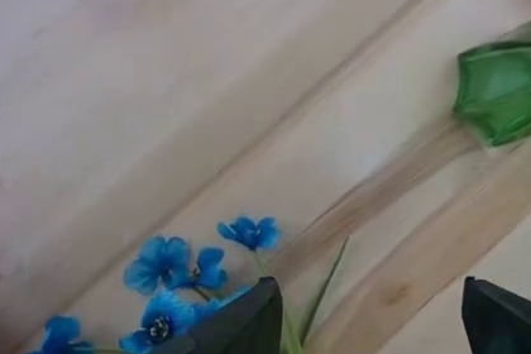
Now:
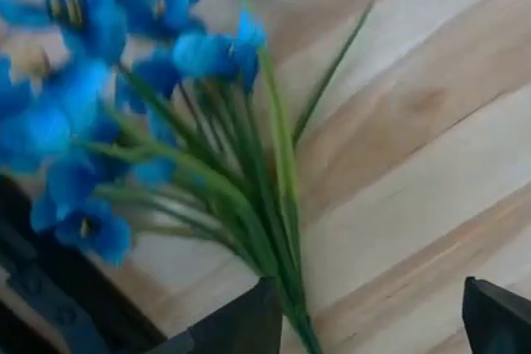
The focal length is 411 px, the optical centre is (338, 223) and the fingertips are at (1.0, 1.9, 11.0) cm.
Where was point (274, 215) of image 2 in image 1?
out of view
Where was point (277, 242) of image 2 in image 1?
out of view
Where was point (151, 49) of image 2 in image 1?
[195, 300]
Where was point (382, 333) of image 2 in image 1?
out of view
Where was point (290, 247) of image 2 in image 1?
out of view
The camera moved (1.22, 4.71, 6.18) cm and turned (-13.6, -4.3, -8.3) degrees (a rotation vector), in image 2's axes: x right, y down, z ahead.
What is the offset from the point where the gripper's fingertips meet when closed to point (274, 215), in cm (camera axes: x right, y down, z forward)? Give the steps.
Same point in image 1: out of view, so can't triangulate
Estimated depth ~ 19.3 cm
Right of the camera = (x - centre x) * depth / focal length = (274 - 338) * 19.3 / 411 = -3.0 cm
Down from the camera = (y - centre y) * depth / focal length = (215 - 223) * 19.3 / 411 = -0.4 cm
From the fingertips = (right, down, depth) - fingertips = (-3.0, -0.4, 19.3) - (1.0, 1.9, 11.0) = (-4.0, -2.3, 8.3) cm
Between the fingers? no
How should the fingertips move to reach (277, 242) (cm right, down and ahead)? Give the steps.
Same point in image 1: out of view, so can't triangulate
Estimated depth ~ 19.6 cm
Right of the camera = (x - centre x) * depth / focal length = (277 - 338) * 19.6 / 411 = -2.9 cm
Down from the camera = (y - centre y) * depth / focal length = (242 - 223) * 19.6 / 411 = 0.9 cm
From the fingertips = (right, down, depth) - fingertips = (-2.9, 0.9, 19.6) - (1.0, 1.9, 11.0) = (-3.9, -1.0, 8.6) cm
Between the fingers? no
